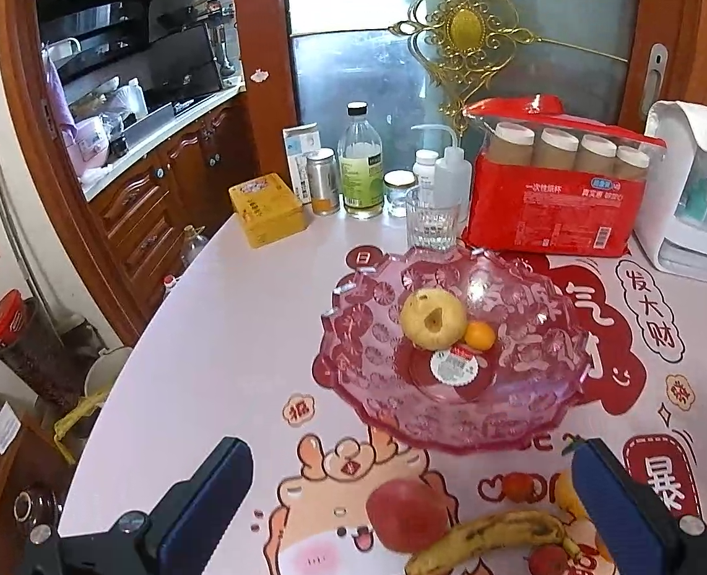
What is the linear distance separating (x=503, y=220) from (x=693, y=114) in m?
0.358

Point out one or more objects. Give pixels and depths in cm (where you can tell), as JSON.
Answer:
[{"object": "yellow pear", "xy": [432, 317], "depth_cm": 40.4}, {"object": "small orange", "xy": [480, 336], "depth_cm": 40.9}, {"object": "spotted banana", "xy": [488, 540], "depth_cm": 24.0}, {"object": "yellow box", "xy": [268, 209], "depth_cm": 63.4}, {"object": "red apple", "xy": [407, 513], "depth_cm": 24.4}, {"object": "drinking glass", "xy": [432, 221]}]

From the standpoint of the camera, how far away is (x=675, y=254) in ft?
1.573

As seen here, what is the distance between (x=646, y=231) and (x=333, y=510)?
2.127 feet

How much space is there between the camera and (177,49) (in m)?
1.641

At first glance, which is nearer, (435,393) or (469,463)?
(469,463)

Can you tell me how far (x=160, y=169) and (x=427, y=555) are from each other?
1.655 meters

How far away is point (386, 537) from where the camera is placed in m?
0.240

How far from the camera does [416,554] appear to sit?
247 mm

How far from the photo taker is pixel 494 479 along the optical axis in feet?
1.008

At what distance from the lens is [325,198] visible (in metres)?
0.674

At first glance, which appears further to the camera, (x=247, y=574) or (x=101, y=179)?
(x=101, y=179)

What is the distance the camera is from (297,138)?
0.670 meters

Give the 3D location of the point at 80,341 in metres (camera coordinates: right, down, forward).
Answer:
(-1.080, 0.167, 1.201)

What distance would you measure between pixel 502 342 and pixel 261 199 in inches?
18.83

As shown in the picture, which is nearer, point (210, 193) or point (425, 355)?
point (425, 355)

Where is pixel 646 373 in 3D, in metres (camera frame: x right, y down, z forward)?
(0.365, 0.099, 0.365)

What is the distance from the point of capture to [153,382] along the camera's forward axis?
1.447ft
